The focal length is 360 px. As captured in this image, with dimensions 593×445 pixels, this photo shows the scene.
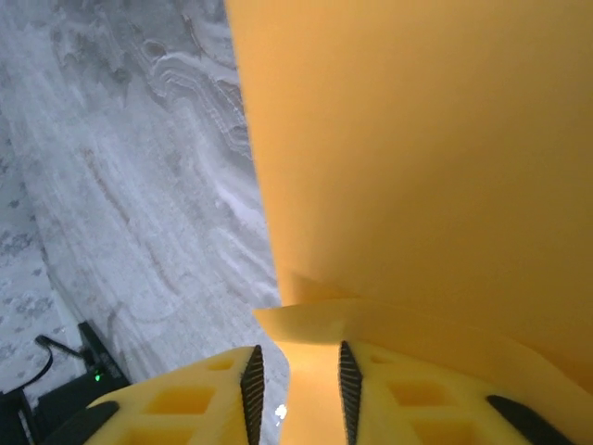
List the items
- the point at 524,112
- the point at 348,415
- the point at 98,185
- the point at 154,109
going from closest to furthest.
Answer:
the point at 524,112 → the point at 348,415 → the point at 154,109 → the point at 98,185

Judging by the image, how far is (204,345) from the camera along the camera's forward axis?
170mm

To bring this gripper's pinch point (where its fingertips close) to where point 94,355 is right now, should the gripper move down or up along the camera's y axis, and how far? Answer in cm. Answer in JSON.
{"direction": "down", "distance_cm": 11.1}

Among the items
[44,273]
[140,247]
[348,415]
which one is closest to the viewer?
[348,415]

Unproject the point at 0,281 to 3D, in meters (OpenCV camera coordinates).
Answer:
(-0.447, 0.088, 0.539)

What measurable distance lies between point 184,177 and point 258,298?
0.173 ft

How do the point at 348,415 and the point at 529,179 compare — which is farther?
the point at 348,415

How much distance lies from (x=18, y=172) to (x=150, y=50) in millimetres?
525

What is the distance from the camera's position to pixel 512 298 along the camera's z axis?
0.195ft

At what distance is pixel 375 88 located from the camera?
0.07 m

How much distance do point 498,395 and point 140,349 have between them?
262mm

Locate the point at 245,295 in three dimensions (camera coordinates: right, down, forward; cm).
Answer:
(-1.8, 2.5, 12.7)

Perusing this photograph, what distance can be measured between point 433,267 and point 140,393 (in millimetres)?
60

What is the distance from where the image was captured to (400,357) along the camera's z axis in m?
0.08

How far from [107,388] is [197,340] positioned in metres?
0.25

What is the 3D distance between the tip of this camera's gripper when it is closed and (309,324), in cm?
0.9

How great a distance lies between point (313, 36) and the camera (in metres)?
0.07

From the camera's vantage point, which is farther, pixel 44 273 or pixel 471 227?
pixel 44 273

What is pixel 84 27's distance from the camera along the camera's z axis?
6.43 inches

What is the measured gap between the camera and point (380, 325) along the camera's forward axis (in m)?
0.08

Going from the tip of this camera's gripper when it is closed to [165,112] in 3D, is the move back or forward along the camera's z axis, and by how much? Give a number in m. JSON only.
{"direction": "forward", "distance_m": 0.037}

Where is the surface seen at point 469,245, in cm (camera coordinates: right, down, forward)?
(3.0, 0.4, 6.3)

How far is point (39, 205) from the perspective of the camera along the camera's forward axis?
438mm

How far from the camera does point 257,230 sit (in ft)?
0.36

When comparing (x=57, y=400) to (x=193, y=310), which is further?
(x=57, y=400)

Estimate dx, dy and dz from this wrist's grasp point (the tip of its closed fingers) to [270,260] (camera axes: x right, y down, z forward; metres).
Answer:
(-0.009, -0.024, 0.016)
